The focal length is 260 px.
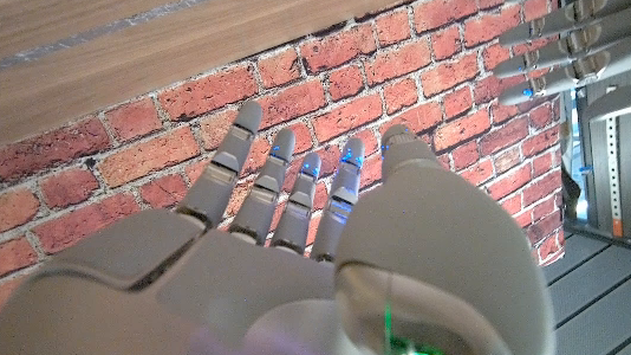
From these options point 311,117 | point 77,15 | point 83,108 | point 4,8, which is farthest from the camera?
point 311,117

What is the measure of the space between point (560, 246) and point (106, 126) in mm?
1363

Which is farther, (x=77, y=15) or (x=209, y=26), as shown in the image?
(x=209, y=26)

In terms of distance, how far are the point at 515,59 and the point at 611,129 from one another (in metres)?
1.980

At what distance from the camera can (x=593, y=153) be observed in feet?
5.474

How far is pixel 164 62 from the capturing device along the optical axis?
1.278ft

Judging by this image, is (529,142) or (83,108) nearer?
(83,108)

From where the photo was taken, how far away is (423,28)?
2.095 feet

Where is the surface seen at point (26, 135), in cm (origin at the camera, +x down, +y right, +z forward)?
(-6.6, -49.4, 43.6)

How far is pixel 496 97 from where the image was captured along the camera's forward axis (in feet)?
2.404

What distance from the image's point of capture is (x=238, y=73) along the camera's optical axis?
0.533 meters

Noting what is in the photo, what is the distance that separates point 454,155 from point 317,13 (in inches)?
19.51

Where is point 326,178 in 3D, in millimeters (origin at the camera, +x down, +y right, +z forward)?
(2, 26, 618)

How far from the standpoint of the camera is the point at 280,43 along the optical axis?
53.9cm

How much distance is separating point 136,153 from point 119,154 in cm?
2.8

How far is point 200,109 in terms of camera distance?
1.709ft

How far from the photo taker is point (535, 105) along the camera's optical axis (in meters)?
0.783

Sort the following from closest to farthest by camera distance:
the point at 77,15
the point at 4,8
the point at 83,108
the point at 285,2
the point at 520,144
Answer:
the point at 4,8 < the point at 77,15 < the point at 285,2 < the point at 83,108 < the point at 520,144

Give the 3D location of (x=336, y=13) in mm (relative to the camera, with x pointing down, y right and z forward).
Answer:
(-286, 38, 508)

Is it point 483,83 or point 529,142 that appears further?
point 529,142

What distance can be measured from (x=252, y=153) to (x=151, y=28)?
294 mm

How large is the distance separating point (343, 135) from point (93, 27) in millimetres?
463

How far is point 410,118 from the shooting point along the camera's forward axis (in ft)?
2.175
